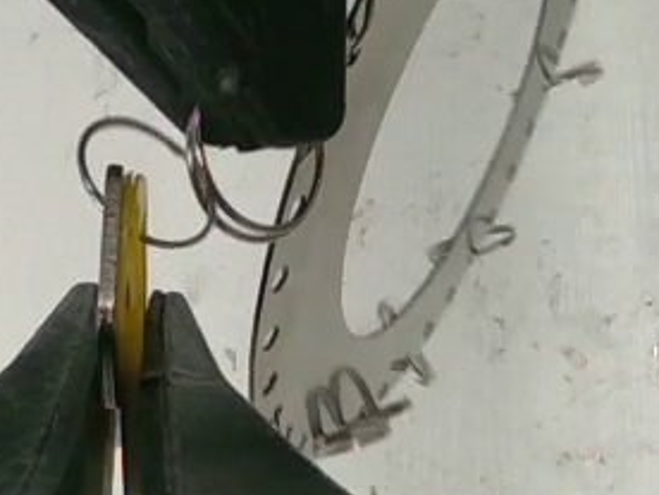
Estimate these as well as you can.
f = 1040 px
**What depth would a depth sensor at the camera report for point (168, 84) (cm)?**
approx. 12.4 centimeters

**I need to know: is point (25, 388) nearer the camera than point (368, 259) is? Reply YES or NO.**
YES

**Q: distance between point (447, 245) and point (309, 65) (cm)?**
approx. 33.4 centimeters

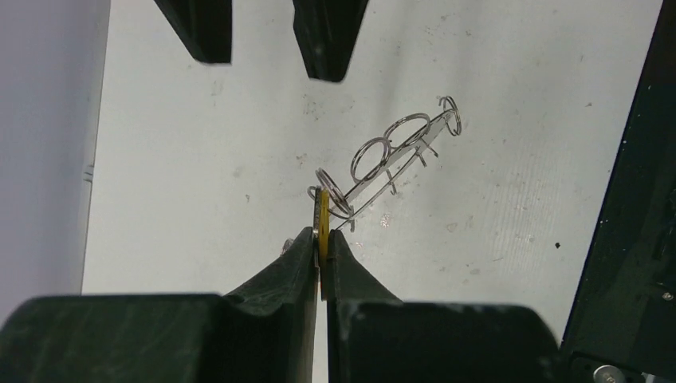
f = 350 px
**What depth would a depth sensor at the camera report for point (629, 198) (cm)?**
approx. 36.1 centimeters

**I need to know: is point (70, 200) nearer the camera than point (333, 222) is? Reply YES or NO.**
NO

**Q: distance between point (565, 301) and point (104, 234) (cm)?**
approx. 66.2 centimeters

